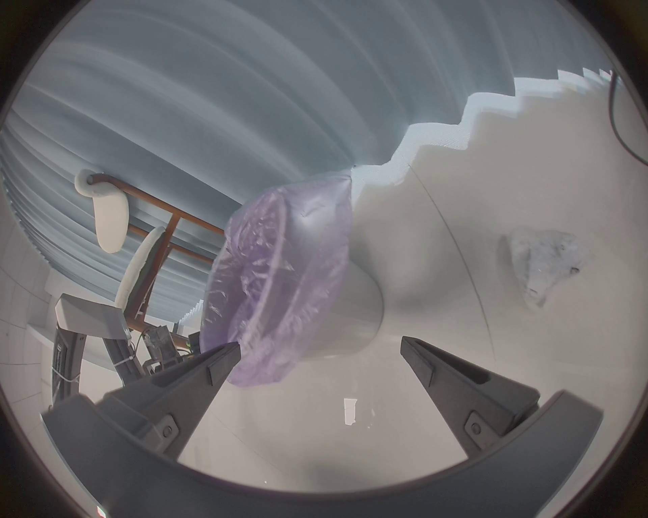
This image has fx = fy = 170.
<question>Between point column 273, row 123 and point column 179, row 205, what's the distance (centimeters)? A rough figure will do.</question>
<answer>41 centimeters.</answer>
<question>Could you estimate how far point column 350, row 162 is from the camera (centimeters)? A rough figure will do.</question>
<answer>46 centimeters.</answer>
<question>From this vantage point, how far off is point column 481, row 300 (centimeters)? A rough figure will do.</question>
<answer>19 centimeters.</answer>
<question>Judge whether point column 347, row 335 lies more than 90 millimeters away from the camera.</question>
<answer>Yes.</answer>
